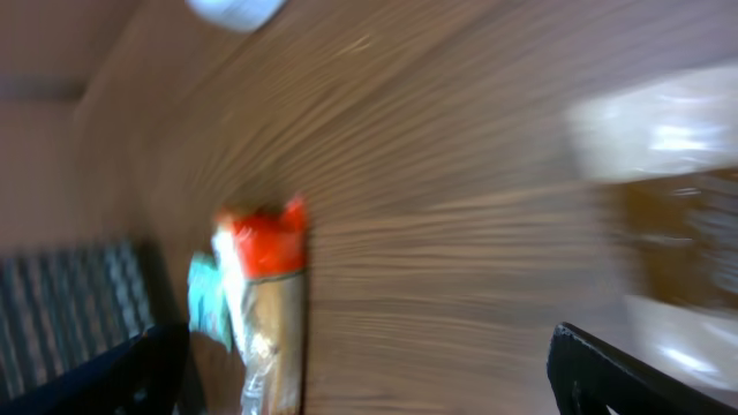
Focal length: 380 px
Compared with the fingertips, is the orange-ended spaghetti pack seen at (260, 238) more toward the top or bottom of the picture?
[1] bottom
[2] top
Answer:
2
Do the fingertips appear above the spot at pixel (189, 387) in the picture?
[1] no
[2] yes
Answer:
2
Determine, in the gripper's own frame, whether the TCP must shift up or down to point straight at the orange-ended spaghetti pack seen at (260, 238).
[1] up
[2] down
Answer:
2
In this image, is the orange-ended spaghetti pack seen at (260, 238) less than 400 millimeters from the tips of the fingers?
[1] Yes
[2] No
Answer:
1
